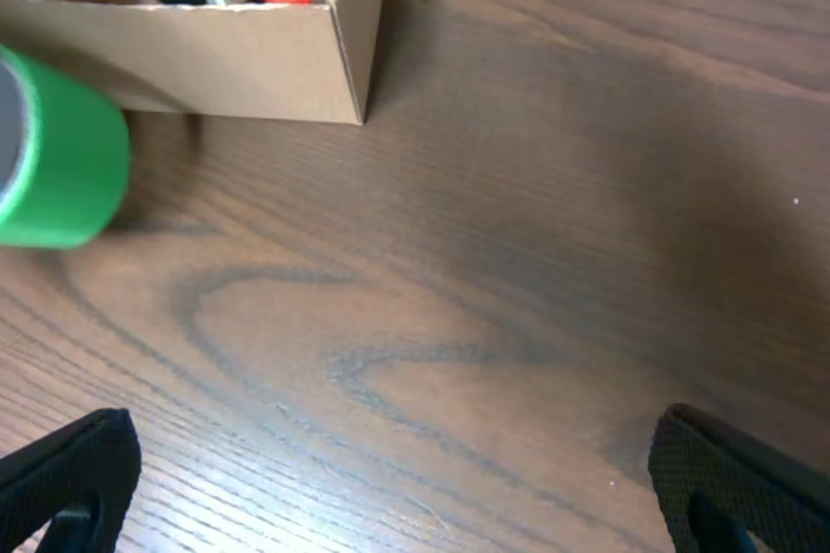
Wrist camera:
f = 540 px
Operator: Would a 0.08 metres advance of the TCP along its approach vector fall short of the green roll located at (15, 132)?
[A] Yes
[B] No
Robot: [A] Yes
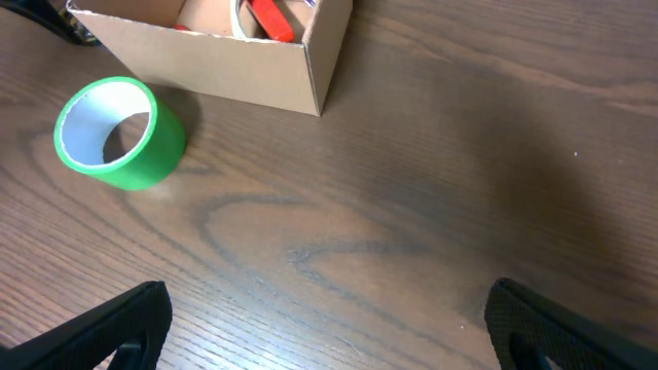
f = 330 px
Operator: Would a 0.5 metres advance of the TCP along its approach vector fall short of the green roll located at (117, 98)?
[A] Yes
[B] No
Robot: [B] No
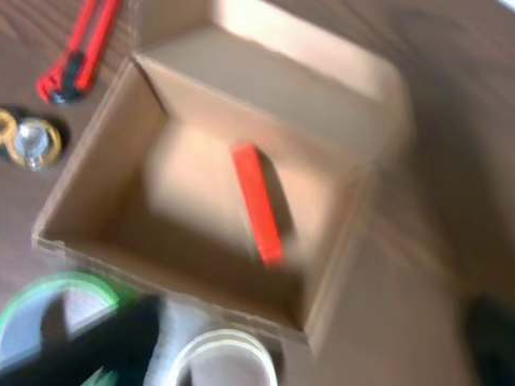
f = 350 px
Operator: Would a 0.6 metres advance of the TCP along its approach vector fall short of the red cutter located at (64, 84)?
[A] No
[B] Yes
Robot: [A] No
